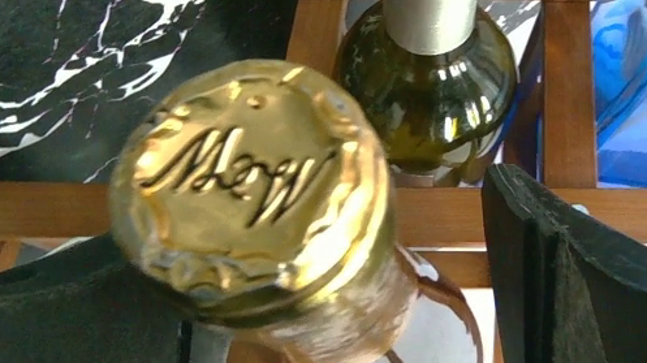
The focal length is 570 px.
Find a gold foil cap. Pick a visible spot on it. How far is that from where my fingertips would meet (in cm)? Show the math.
Where the fingertips would meet: pixel (372, 174), depth ≈ 14.9 cm
Gold foil cap: pixel (249, 185), depth ≈ 5.6 cm
Forward = object depth − fingertip depth = 5.6 − 14.9 = -9.3 cm
Right of the fingertips ≈ -0.7 cm
Down from the fingertips ≈ -1.0 cm
Straight-line distance = √(forward² + right² + down²) = √((-9.3)² + (-0.7)² + (-1.0)²) = 9.4 cm
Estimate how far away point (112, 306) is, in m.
0.07
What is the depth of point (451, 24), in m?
0.17
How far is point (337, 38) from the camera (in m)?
0.23
